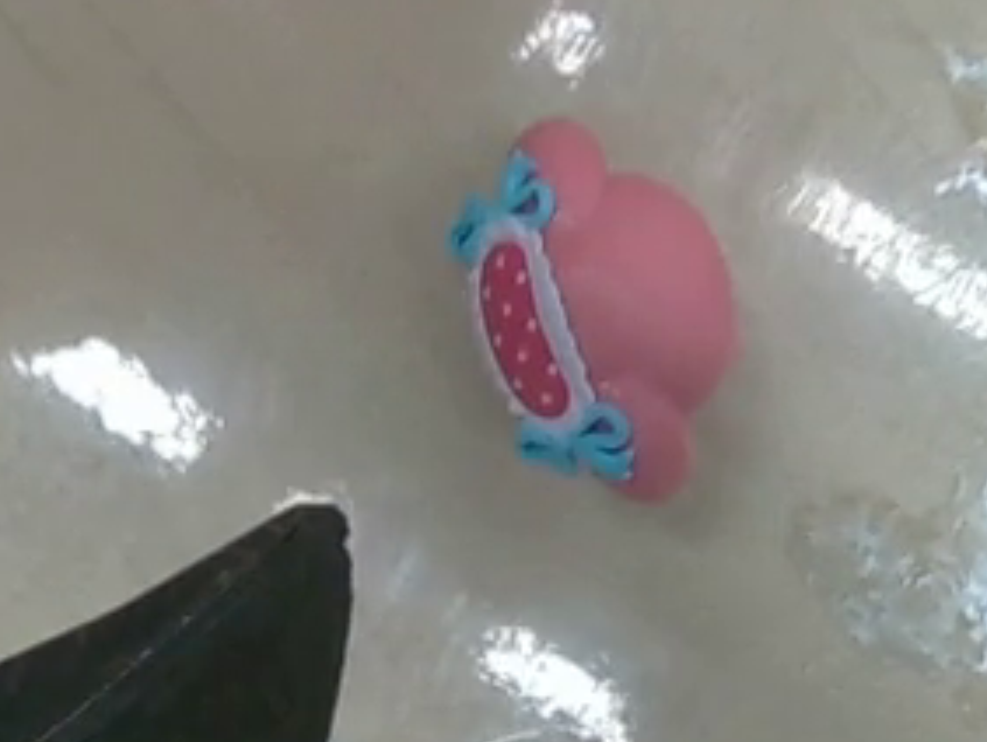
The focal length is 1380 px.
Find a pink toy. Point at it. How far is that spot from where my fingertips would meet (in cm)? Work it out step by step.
Where the fingertips would meet: pixel (676, 534), depth ≈ 14.9 cm
Pink toy: pixel (596, 267), depth ≈ 19.2 cm
Ahead = object depth − fingertip depth = 19.2 − 14.9 = 4.3 cm
Right of the fingertips ≈ -1.2 cm
Down from the fingertips ≈ -3.2 cm
Distance = √(ahead² + right² + down²) = √(4.3² + (-1.2)² + (-3.2)²) = 5.5 cm
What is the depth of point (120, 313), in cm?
24.8
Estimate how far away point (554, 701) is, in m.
0.248
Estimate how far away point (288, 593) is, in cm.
12.7
